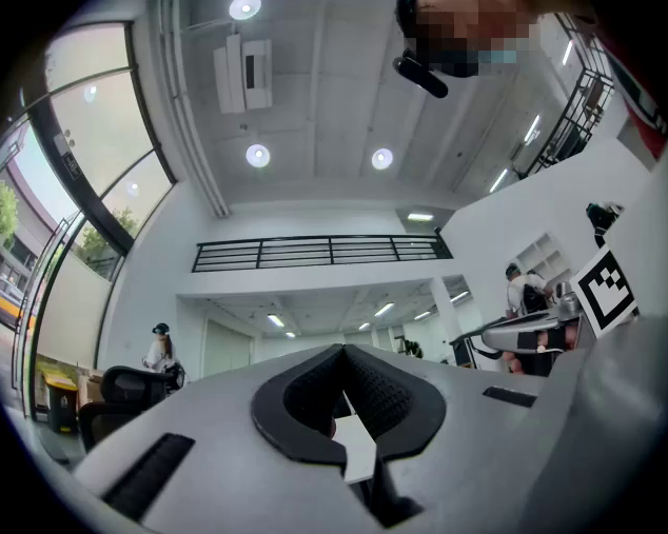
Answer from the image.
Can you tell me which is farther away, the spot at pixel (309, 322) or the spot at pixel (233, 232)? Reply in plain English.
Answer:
Between the spot at pixel (309, 322) and the spot at pixel (233, 232), the one lying at greater depth is the spot at pixel (309, 322).
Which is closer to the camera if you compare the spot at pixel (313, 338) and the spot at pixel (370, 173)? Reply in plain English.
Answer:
Of the spot at pixel (370, 173) and the spot at pixel (313, 338), the one nearer the lens is the spot at pixel (370, 173).
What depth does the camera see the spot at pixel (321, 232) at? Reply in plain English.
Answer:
The camera is separated from the spot at pixel (321, 232) by 374 centimeters.
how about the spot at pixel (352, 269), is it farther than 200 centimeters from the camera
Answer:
yes
